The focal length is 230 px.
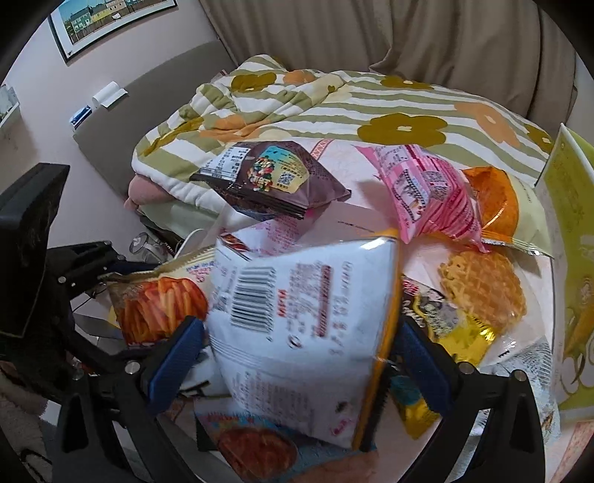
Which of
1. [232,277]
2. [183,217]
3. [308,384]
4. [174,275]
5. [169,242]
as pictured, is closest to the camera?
[308,384]

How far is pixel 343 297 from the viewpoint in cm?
9.2

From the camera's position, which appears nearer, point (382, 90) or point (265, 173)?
point (265, 173)

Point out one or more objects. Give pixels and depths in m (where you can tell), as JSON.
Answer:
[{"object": "waffle snack", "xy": [482, 293], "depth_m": 0.137}, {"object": "yellow-green card box", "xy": [572, 230]}, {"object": "pink bag", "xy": [426, 193], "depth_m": 0.147}, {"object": "orange bag", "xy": [493, 200]}, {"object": "barcode", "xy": [254, 300], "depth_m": 0.114}, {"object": "brown snack bag", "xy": [274, 182], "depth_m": 0.174}]

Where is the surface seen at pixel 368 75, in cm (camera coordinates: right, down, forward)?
(37.0, -93.2, 88.0)

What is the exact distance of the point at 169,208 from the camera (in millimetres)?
723

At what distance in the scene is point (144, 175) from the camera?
0.624 m

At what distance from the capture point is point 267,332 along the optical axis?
10.6cm

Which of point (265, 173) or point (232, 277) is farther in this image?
point (265, 173)

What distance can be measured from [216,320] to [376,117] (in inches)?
30.99

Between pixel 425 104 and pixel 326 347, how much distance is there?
0.921 m

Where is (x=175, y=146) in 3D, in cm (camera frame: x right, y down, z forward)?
(-40.5, -35.2, 61.6)

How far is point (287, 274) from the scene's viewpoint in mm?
107

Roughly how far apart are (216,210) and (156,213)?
429 mm

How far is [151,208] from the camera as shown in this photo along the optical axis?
30.54 inches

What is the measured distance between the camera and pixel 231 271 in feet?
0.442

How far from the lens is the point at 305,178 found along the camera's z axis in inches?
7.36

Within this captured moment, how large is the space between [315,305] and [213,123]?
2.780 ft
